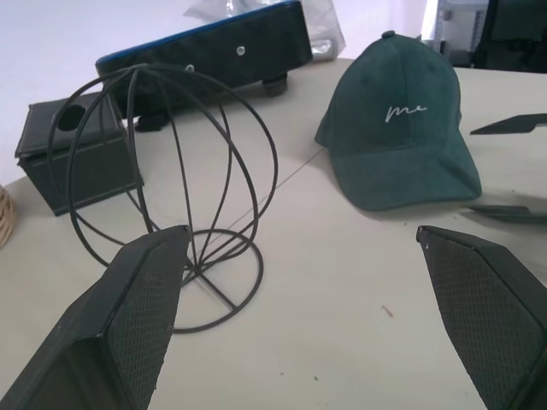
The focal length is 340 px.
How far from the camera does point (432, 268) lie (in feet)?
0.32

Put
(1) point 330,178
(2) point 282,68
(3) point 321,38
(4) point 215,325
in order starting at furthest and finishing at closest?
(3) point 321,38 > (2) point 282,68 > (1) point 330,178 > (4) point 215,325

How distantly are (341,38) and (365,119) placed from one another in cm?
47.0

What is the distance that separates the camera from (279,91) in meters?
0.63

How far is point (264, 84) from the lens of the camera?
0.60m

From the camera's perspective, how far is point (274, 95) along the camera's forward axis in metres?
0.63

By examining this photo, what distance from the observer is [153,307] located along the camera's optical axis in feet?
0.24

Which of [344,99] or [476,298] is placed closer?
[476,298]

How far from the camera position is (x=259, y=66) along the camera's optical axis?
1.862ft

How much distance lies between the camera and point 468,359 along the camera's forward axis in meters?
0.08

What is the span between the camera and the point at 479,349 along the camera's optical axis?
2.90 inches

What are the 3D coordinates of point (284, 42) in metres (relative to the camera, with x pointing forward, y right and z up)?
(0.565, 0.019, 0.272)

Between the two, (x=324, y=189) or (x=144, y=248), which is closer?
(x=144, y=248)

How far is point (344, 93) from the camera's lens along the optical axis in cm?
39.7

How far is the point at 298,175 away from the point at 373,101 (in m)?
0.12

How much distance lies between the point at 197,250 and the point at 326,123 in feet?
0.74

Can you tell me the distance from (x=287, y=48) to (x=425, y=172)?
346 millimetres

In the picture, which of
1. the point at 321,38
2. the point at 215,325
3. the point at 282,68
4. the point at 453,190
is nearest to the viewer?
the point at 215,325

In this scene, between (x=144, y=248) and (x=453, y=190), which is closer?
(x=144, y=248)

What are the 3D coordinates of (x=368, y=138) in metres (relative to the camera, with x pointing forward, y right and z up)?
(0.382, 0.108, 0.074)

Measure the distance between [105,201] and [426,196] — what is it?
387mm

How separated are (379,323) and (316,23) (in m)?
0.67

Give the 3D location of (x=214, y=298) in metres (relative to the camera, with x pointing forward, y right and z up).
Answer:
(0.297, -0.051, -0.082)
